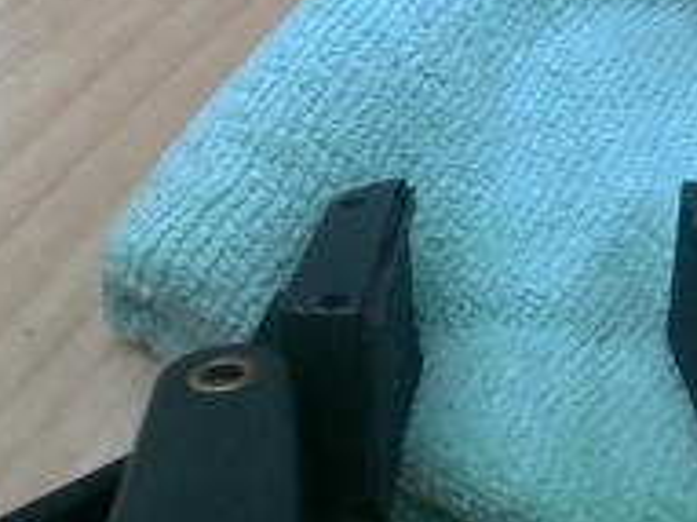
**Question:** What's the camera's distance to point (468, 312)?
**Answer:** Point (468, 312) sits about 95 mm away.

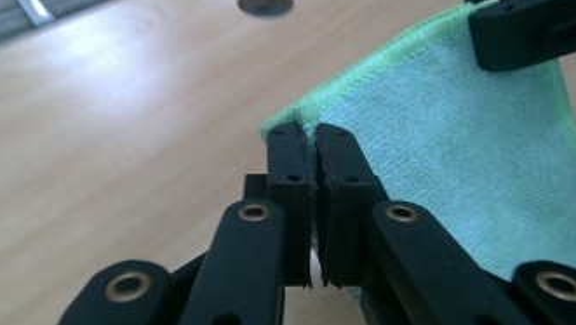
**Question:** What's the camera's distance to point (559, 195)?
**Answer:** Point (559, 195) sits about 143 mm away.

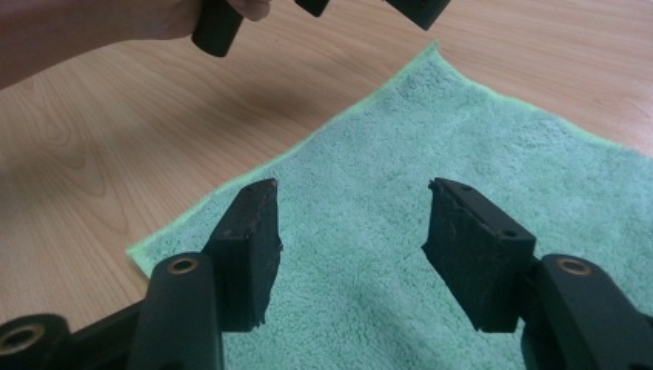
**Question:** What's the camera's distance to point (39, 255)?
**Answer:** Point (39, 255) sits about 181 mm away.

